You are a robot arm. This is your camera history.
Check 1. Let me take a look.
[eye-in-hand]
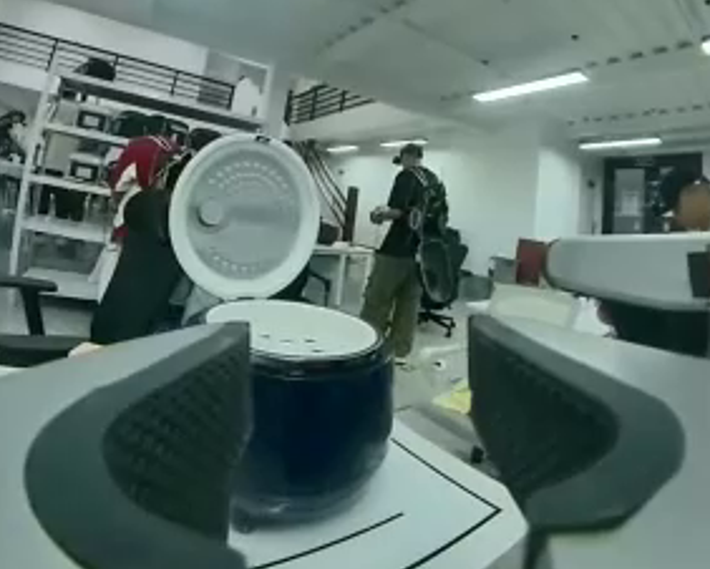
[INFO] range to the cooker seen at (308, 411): 0.42 metres.
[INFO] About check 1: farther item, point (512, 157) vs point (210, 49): Point (512, 157).
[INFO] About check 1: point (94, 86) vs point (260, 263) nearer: Point (260, 263).
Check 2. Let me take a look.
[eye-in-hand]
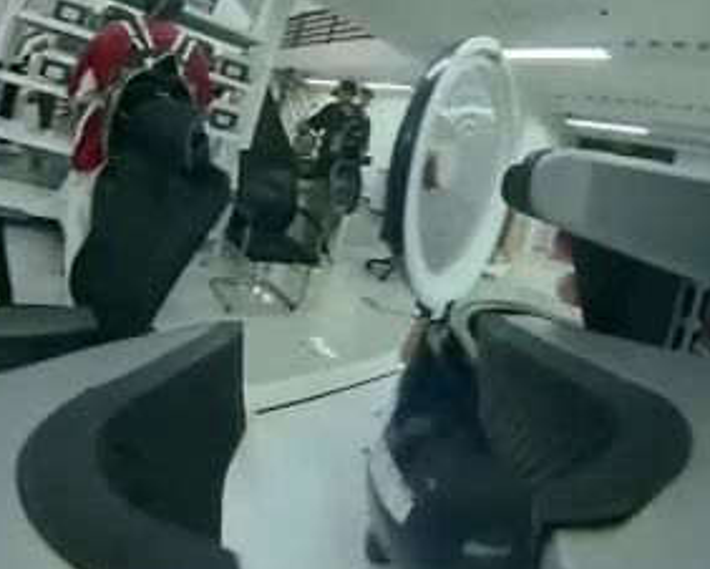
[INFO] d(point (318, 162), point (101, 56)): 2.35 metres.
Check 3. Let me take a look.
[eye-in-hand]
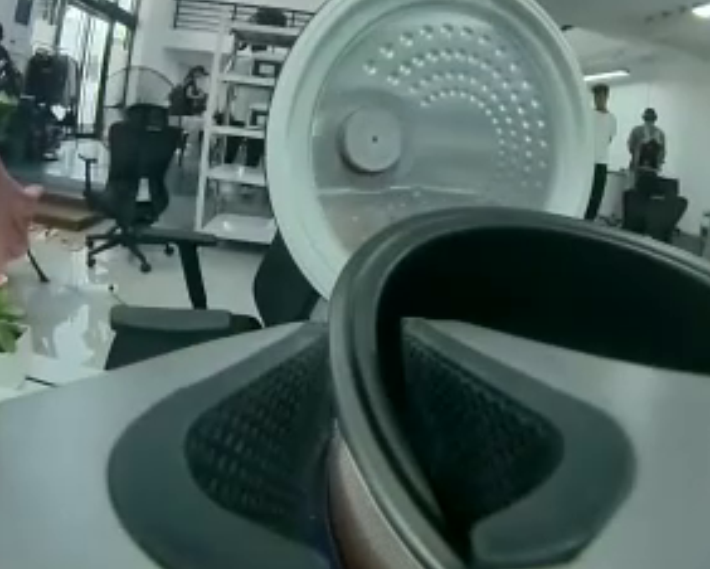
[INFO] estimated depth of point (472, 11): 0.22 metres.
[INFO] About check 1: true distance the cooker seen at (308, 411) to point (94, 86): 3.34 metres.
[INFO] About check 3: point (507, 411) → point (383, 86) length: 0.21 metres.
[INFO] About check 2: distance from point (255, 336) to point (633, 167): 2.33 metres.
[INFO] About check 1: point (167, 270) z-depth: 1.13 metres.
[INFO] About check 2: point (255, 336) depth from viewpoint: 2.30 metres.
